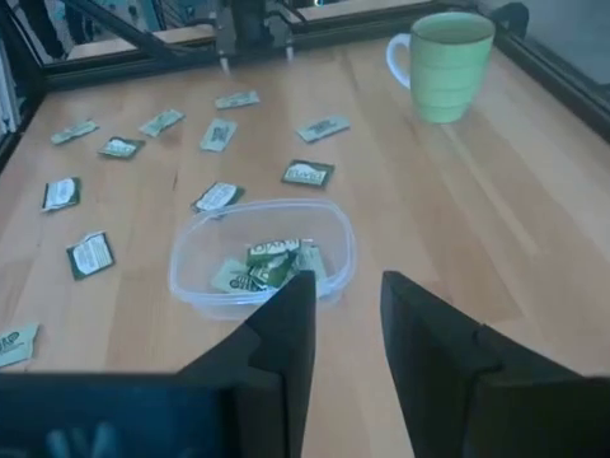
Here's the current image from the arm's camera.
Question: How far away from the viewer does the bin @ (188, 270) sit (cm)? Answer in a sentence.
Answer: The distance between the lens and the bin @ (188, 270) is 35.2 cm.

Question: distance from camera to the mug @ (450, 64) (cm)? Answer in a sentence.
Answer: The z-distance from the camera to the mug @ (450, 64) is 43.5 cm.

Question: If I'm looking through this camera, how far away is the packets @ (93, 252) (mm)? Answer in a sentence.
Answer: Measured from the camera, the packets @ (93, 252) is 405 mm away.

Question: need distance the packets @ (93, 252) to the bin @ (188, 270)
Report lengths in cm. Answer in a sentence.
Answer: The packets @ (93, 252) and the bin @ (188, 270) are 12.2 cm apart.

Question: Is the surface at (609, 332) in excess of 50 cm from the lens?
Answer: No

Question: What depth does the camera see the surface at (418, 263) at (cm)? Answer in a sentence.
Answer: The depth of the surface at (418, 263) is 35.9 cm.

